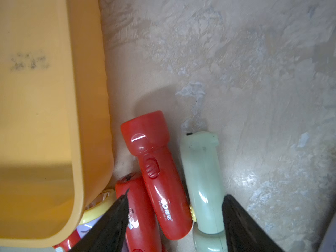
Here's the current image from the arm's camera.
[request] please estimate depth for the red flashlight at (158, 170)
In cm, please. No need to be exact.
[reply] 14 cm
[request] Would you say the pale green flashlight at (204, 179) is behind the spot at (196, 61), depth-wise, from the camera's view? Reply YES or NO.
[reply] NO
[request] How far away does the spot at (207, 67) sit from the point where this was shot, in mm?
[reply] 154 mm
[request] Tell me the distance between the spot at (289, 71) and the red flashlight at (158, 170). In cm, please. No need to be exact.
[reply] 16 cm
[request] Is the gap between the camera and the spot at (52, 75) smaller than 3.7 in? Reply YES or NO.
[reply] NO
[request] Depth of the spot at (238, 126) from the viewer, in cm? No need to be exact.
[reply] 15 cm
